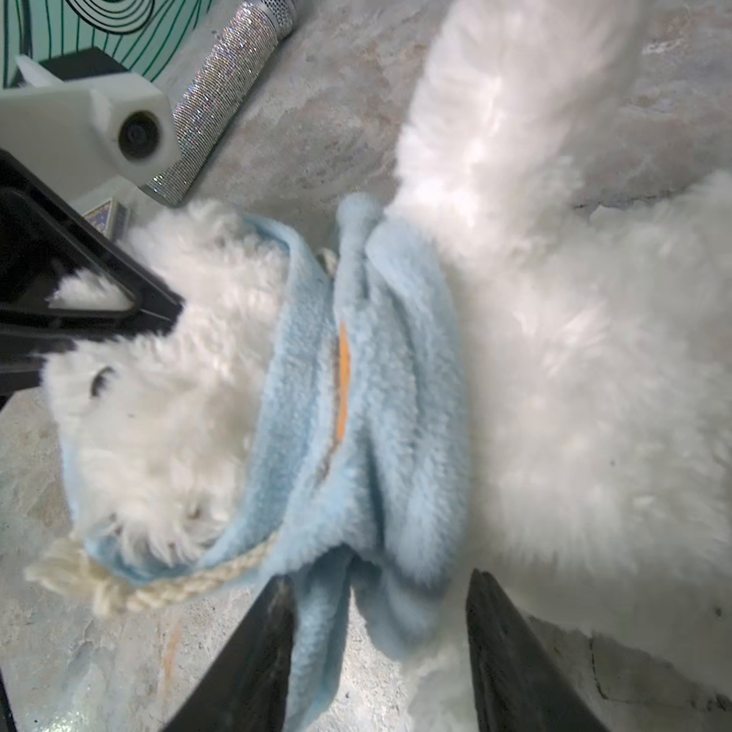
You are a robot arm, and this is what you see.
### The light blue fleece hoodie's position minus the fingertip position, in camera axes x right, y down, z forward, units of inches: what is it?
(0.1, -1.7, -0.1)

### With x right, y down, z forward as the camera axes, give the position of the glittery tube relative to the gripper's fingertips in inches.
(-5.5, -10.7, 10.7)

